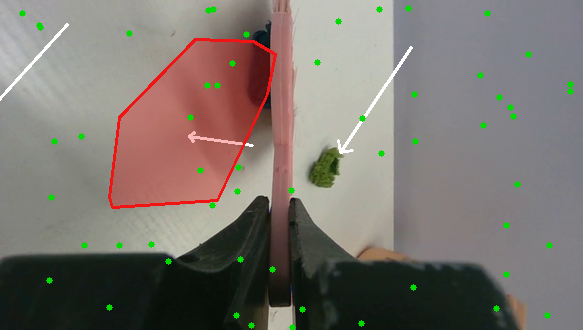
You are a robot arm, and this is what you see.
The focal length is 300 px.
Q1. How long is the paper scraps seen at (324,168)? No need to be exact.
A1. 2 inches.

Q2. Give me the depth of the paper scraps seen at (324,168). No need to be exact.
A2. 13 inches.

